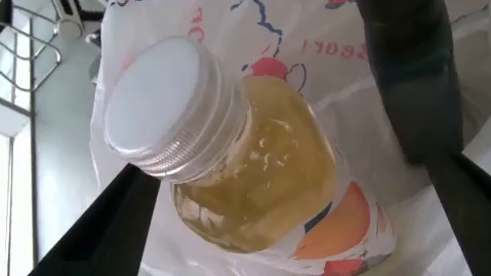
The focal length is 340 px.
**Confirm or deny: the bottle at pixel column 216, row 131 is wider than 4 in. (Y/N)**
N

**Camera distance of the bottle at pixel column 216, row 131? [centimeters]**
Approximately 9.0 cm

